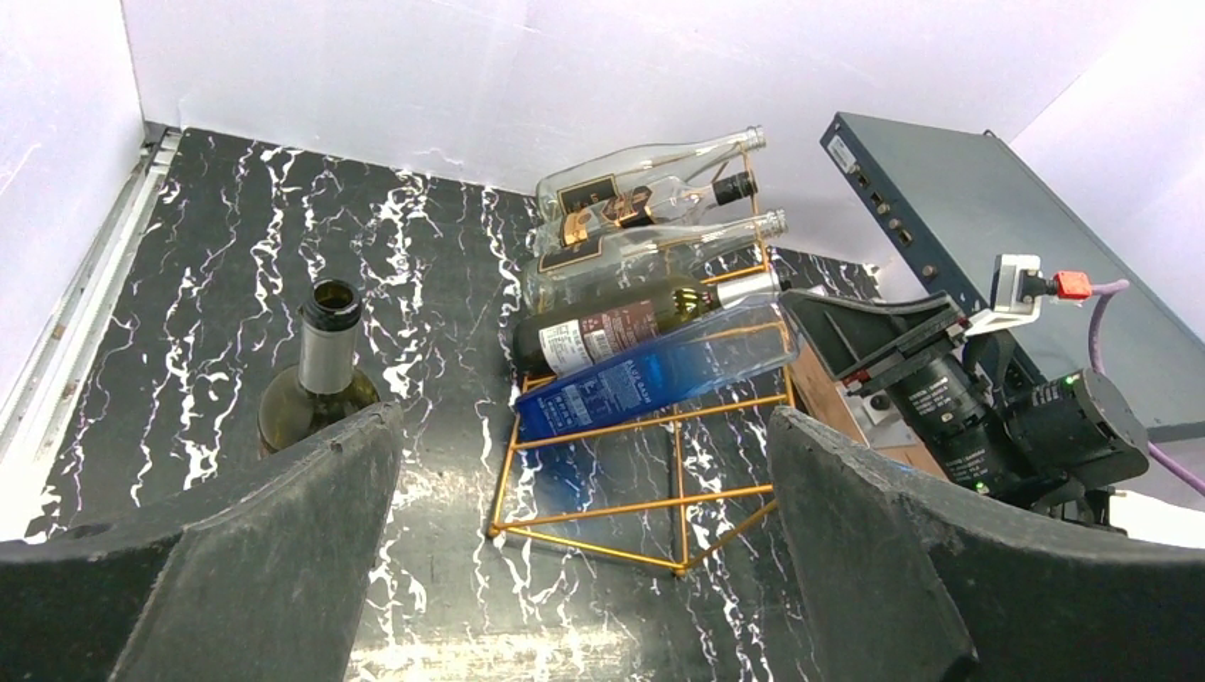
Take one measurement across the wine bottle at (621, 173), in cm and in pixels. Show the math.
Real size: about 29.6 cm
Endpoints: (537, 199), (762, 132)
Apparent size = sqrt((762 - 537)^2 + (199 - 132)^2) = 235 px
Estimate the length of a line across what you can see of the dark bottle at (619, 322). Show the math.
Real size: about 27.8 cm
Endpoints: (515, 356), (775, 273)
Apparent size = sqrt((775 - 515)^2 + (356 - 273)^2) = 273 px
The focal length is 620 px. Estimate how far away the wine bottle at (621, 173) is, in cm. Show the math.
Distance from the camera = focal length * real size / apparent size = 620 * 29.6 / 235 = 78.1 cm
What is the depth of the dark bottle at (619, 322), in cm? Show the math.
Distance from the camera = focal length * real size / apparent size = 620 * 27.8 / 273 = 63.1 cm
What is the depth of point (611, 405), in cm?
55.8
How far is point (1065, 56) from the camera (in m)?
0.871
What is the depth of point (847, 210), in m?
1.056
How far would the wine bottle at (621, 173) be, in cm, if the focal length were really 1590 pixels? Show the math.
Distance from the camera = focal length * real size / apparent size = 1590 * 29.6 / 235 = 200.3 cm
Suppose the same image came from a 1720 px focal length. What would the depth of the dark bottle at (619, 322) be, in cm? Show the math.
Distance from the camera = focal length * real size / apparent size = 1720 * 27.8 / 273 = 175.2 cm
